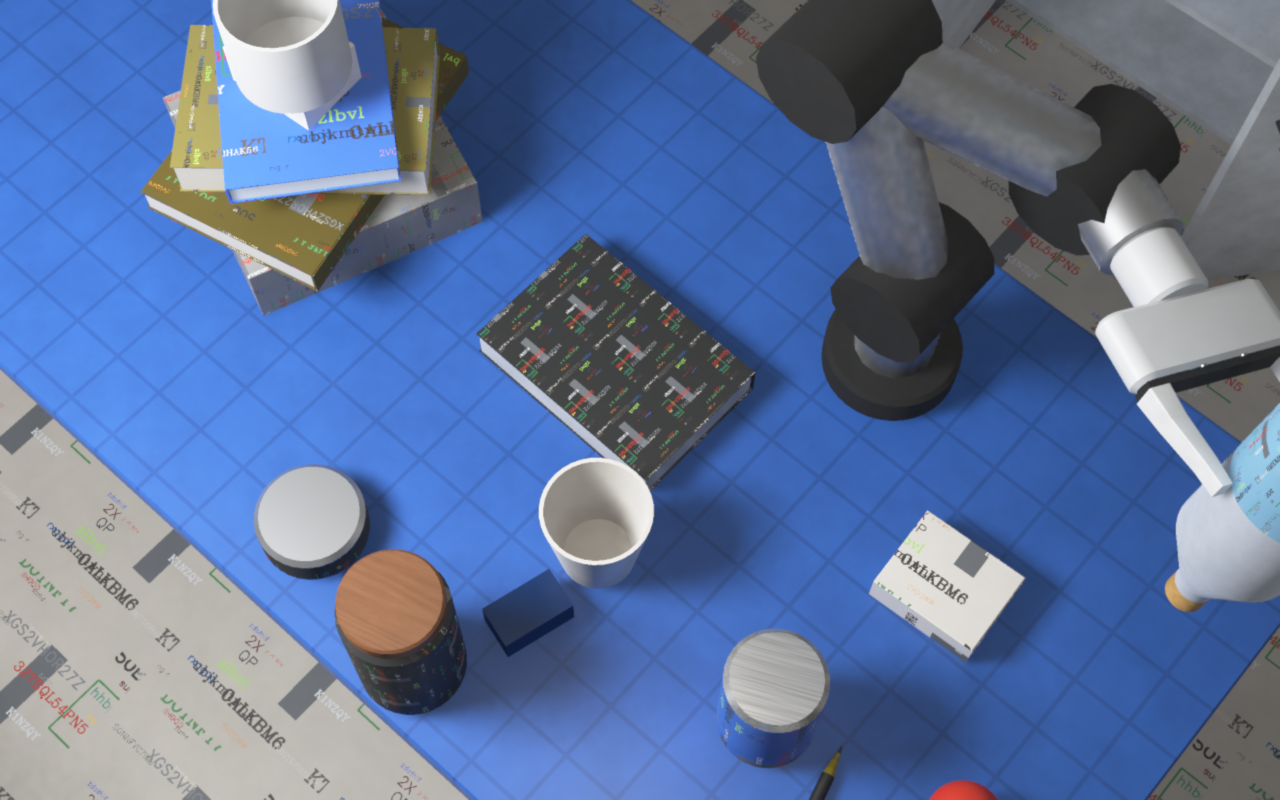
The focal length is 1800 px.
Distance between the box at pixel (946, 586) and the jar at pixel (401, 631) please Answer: My estimate is 0.42 metres.
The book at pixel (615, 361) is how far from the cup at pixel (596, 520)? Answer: Somewhere around 0.13 metres.
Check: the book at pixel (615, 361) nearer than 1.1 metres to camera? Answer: No.
